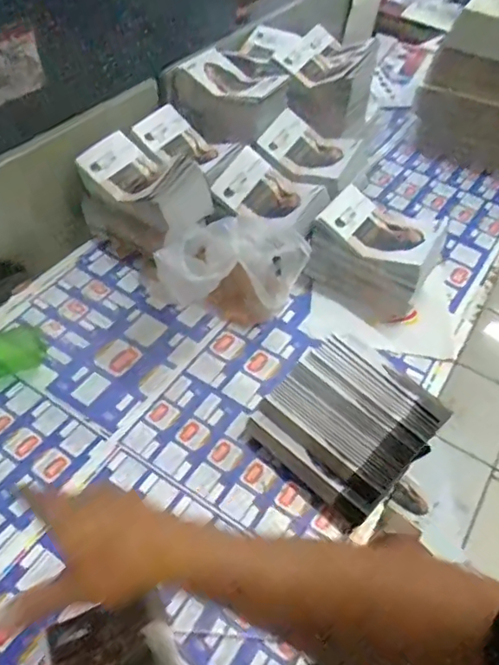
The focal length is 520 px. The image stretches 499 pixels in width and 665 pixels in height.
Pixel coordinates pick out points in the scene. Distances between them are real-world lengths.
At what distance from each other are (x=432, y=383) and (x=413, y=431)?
0.15 m

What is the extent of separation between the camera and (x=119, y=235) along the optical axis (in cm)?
85.4

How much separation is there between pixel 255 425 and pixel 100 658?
0.987 feet

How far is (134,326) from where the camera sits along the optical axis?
2.491ft

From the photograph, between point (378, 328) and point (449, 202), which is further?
point (449, 202)

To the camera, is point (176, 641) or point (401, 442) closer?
point (176, 641)

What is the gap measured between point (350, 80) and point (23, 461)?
800 mm

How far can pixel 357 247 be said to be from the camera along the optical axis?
79.1 centimetres

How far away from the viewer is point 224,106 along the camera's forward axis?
3.019 ft

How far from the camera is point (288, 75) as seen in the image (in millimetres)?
976

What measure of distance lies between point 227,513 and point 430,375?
14.11 inches

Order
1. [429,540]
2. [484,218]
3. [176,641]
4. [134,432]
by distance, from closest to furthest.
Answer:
[176,641] → [134,432] → [484,218] → [429,540]

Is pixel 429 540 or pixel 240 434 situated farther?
pixel 429 540

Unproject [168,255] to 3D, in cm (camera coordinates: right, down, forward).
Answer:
(-9.6, -9.2, 62.0)

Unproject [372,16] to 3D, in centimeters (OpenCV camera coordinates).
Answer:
(37.3, -95.7, 157.5)

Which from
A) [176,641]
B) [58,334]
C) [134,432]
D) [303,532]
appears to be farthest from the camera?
[58,334]

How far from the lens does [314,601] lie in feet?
1.17

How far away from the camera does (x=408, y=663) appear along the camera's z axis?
1.112 ft

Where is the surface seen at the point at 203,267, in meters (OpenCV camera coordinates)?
(-0.054, -0.076, 0.607)

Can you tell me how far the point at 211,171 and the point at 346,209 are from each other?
0.23 m

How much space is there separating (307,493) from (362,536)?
0.259 ft

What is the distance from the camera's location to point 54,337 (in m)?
0.74

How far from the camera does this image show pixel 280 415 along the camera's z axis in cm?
64.6
